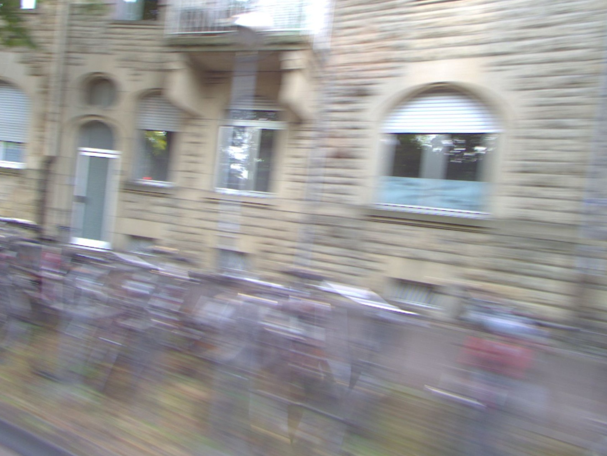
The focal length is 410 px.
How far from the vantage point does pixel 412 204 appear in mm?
7124

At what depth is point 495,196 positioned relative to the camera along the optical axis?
20.8 feet

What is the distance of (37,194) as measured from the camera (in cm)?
939

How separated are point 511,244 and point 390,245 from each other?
5.88ft

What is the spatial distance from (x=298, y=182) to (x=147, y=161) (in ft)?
13.6

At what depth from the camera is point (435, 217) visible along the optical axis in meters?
6.58

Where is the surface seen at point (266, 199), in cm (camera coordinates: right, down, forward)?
(-74, -53, 803)

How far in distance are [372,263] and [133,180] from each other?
5.74 m

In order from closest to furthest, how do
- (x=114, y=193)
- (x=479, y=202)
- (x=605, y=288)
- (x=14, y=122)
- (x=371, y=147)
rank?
1. (x=605, y=288)
2. (x=479, y=202)
3. (x=371, y=147)
4. (x=114, y=193)
5. (x=14, y=122)

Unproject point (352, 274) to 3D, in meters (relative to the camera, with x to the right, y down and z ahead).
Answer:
(0.86, 0.79, 7.22)

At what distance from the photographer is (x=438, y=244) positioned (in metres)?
6.59

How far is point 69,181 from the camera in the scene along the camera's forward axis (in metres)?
9.42

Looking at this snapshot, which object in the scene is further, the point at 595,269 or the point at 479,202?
the point at 479,202

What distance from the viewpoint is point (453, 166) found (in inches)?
482

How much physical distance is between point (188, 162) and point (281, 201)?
7.47 feet

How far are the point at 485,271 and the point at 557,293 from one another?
0.95 m

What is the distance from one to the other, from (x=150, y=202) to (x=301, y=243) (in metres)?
3.54

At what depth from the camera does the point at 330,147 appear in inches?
298

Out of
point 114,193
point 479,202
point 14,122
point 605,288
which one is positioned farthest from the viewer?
point 14,122

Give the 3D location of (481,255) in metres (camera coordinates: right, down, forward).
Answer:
(2.69, 0.41, 6.31)

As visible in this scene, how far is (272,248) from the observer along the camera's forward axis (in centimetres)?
803

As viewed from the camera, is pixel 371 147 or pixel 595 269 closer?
pixel 595 269

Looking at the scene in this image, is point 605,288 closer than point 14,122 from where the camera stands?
Yes
